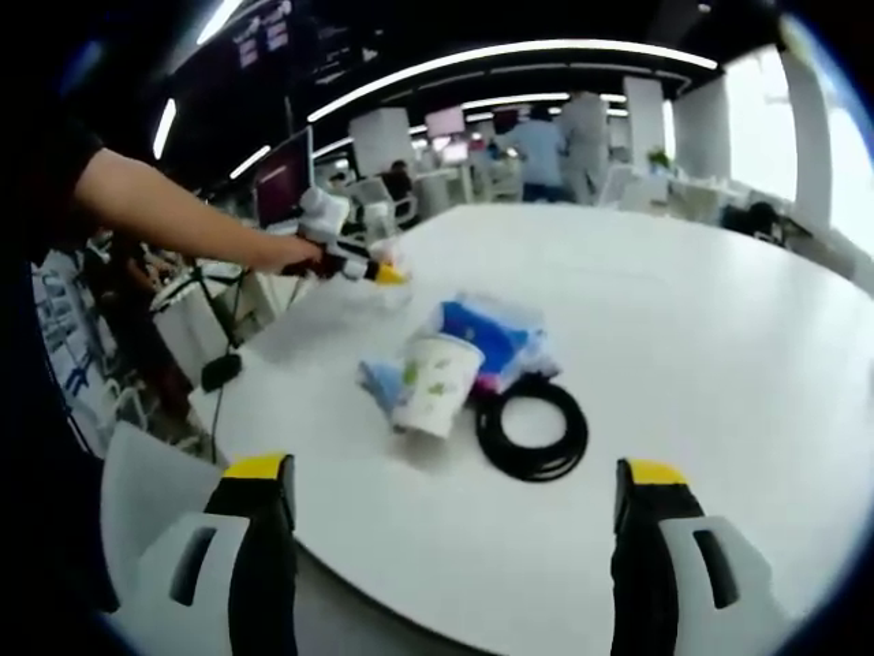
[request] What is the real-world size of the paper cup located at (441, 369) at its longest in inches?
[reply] roughly 3.2 in
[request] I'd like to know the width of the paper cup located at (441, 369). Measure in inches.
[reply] roughly 2.3 in
